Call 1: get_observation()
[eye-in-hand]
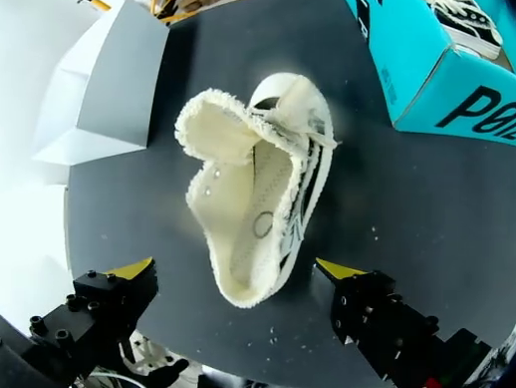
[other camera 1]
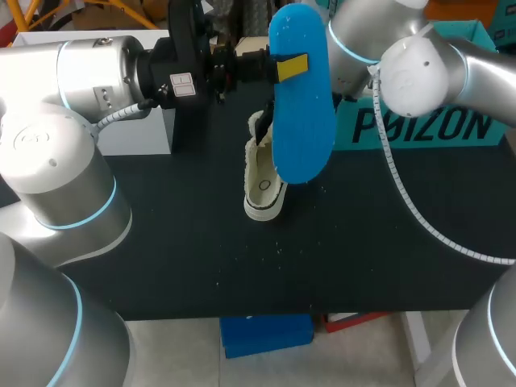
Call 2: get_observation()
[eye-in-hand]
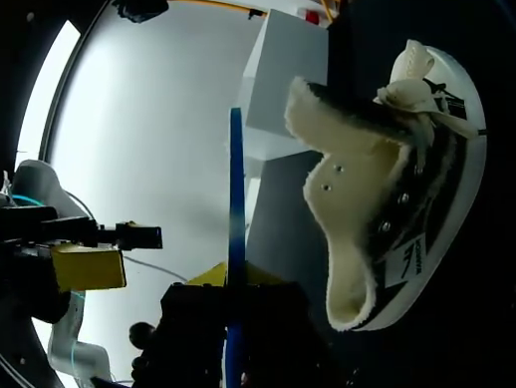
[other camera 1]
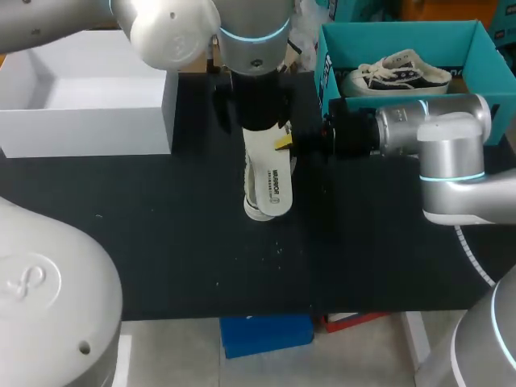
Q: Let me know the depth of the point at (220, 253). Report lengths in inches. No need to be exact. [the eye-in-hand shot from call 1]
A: 8 in
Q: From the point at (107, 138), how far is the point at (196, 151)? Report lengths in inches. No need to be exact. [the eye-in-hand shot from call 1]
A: 9 in
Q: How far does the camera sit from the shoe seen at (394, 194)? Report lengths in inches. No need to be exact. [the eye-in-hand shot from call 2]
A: 4 in
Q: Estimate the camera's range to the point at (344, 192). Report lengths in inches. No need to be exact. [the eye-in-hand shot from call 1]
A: 9 in
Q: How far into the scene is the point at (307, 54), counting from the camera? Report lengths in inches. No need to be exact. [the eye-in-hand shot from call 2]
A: 14 in
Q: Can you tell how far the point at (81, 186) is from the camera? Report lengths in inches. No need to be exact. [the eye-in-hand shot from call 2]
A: 51 in
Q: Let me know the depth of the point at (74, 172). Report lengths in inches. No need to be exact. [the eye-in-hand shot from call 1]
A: 17 in
